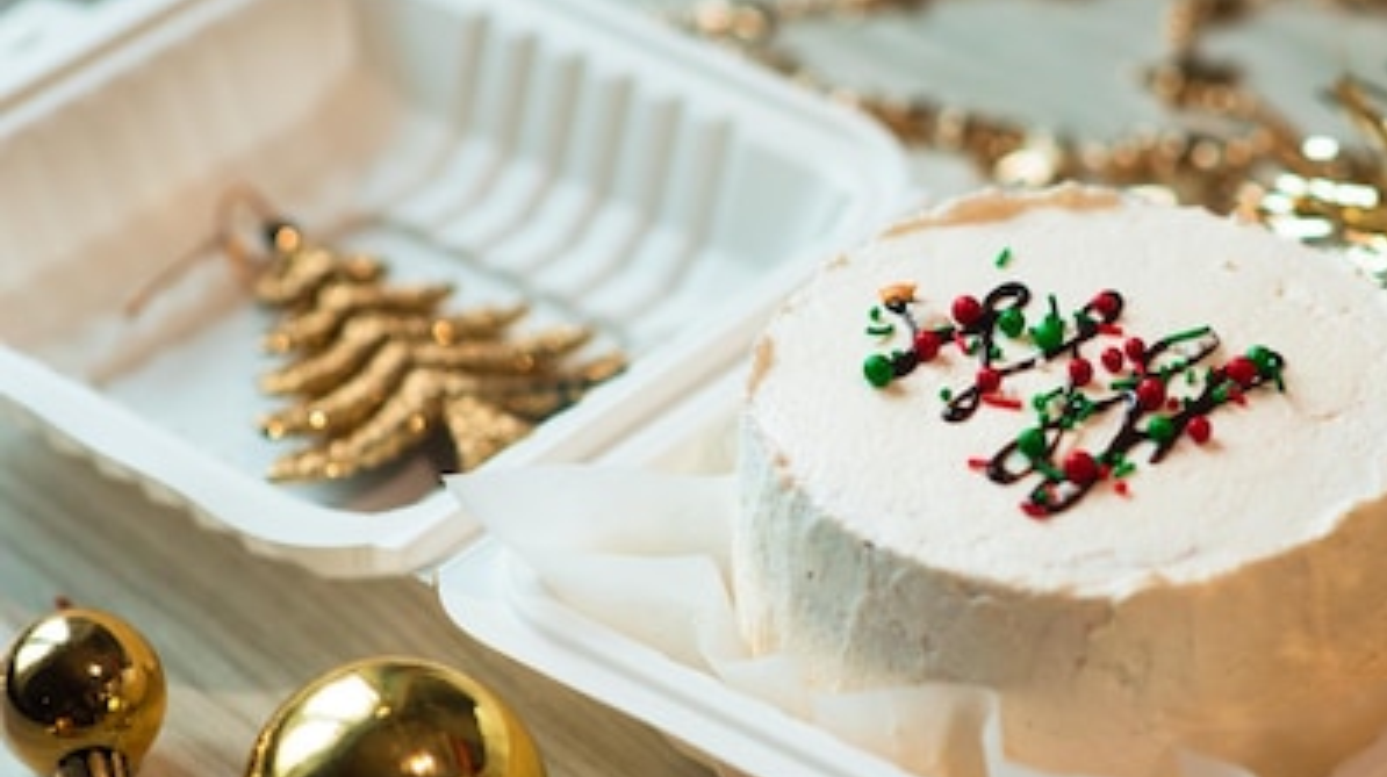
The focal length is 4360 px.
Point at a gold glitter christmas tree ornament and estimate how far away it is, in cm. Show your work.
Position in the image: (399, 364)
Opposite edges: (270, 332), (573, 402)
Size in pixels = √((573 - 270)² + (402 - 332)²) = 311 px
Real size ≈ 5.5 cm
Depth = focal length × real size / size in pixels = 4360 × 5.5 / 311 = 77.1 cm
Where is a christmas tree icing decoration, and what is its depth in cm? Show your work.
Position in the image: (1068, 385)
Opposite edges: (872, 353), (1284, 388)
Size in pixels = √((1284 - 872)² + (388 - 353)²) = 413 px
Real size ≈ 6.2 cm
Depth = focal length × real size / size in pixels = 4360 × 6.2 / 413 = 65.5 cm
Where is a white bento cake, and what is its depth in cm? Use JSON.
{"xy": [1099, 482], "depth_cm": 63.7}
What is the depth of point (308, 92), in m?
0.826
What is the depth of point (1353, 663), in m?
0.639
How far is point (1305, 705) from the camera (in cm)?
63.5
